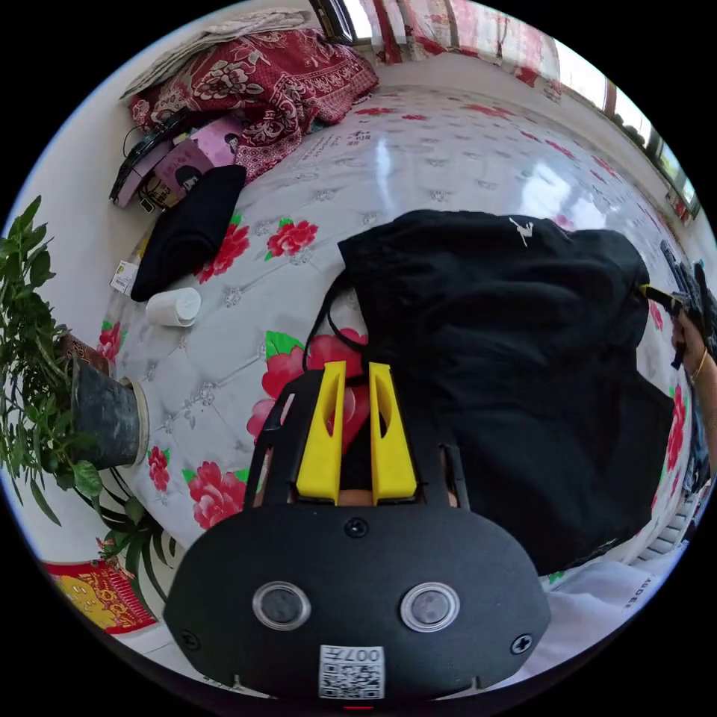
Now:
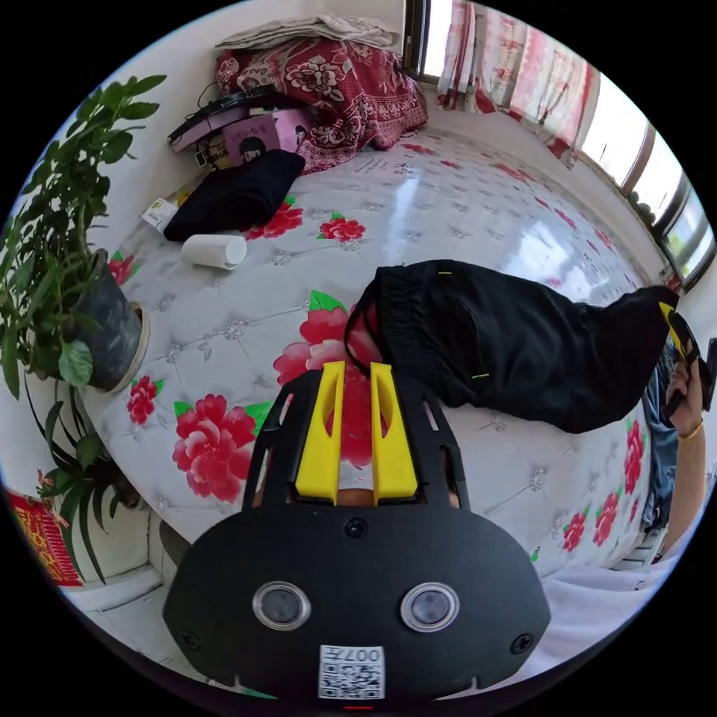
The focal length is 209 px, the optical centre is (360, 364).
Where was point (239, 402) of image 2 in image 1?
[229, 468]
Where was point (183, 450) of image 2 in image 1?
[200, 512]
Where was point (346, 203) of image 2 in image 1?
[294, 202]
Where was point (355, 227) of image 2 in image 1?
[305, 230]
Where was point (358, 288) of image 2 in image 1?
[312, 314]
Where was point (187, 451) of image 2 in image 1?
[203, 513]
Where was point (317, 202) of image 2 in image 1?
[263, 211]
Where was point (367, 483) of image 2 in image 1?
hidden
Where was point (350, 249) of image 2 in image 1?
[301, 262]
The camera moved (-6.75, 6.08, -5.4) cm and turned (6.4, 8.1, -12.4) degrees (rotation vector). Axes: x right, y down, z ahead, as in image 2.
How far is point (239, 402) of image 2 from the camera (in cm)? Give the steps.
In image 1: (229, 468)
Lens distortion: too large to triangulate
Estimated depth ≈ 21.9 cm
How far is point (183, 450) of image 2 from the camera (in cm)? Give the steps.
In image 1: (200, 512)
Lens distortion: too large to triangulate
Estimated depth ≈ 19.0 cm
